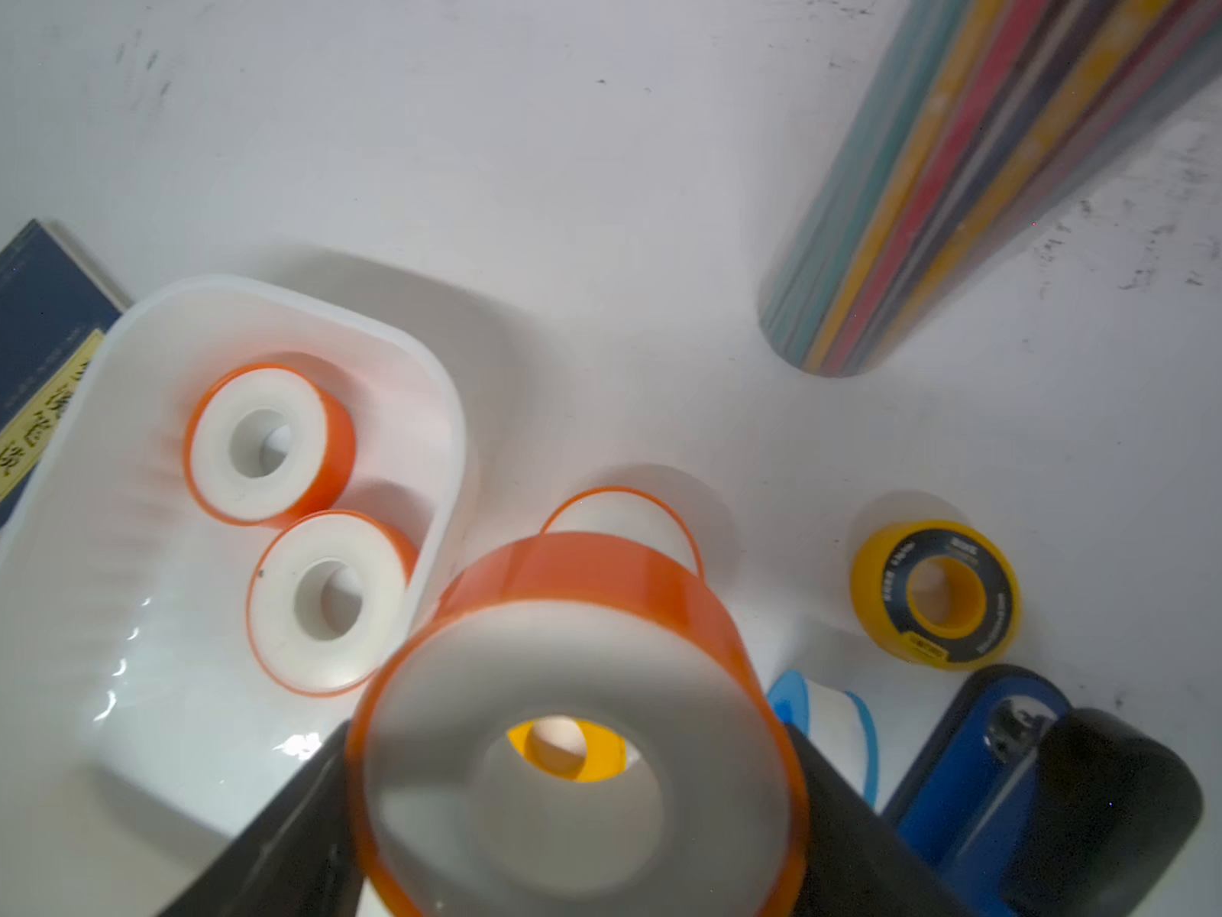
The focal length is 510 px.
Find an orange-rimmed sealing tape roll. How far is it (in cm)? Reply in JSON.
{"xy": [574, 625], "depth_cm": 7.4}
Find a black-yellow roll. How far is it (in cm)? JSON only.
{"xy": [961, 641], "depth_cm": 19.8}
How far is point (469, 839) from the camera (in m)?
0.084
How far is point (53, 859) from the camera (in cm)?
20.8
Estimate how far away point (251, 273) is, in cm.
28.5
